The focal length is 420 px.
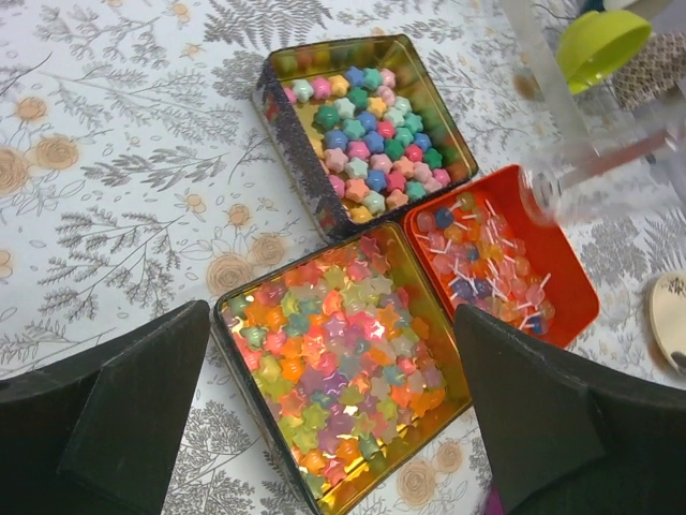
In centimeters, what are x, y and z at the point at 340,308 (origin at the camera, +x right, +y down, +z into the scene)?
(0.5, 4.0, 36.2)

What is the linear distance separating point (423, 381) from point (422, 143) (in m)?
0.25

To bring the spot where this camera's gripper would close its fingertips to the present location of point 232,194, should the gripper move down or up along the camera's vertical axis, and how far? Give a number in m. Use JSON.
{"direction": "up", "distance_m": 0.076}

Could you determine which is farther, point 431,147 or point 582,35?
point 582,35

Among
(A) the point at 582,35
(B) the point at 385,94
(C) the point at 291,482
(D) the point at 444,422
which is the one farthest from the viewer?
(A) the point at 582,35

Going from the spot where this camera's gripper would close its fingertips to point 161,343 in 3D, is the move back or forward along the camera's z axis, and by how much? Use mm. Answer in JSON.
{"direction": "back", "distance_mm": 40}

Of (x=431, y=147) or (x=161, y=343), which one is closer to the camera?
(x=161, y=343)

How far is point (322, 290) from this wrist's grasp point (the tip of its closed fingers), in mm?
211

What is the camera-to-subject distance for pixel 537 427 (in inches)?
3.51

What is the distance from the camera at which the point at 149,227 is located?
0.33 metres

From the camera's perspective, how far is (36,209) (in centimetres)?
30.0

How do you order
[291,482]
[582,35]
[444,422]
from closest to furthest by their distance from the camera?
[291,482] → [444,422] → [582,35]

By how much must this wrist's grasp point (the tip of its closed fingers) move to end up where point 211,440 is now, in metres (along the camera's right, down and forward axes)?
(-0.089, 0.113, 0.157)

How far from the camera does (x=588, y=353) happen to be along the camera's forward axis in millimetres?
495

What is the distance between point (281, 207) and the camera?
14.99 inches

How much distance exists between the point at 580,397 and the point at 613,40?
55.5 cm

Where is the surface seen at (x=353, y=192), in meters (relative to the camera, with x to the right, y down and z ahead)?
(0.017, -0.064, 0.393)

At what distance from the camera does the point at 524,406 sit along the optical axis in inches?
3.75

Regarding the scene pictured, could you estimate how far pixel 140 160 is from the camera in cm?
34.0

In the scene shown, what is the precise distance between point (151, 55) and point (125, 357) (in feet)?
1.19

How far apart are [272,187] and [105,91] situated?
0.16 meters

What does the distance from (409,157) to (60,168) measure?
1.032 ft

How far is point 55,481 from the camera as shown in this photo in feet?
0.23

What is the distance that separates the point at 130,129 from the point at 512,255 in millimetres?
406

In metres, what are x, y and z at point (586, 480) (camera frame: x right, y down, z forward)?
(0.044, 0.038, 0.072)

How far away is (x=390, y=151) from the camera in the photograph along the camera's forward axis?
16.79 inches

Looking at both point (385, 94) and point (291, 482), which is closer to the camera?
point (291, 482)
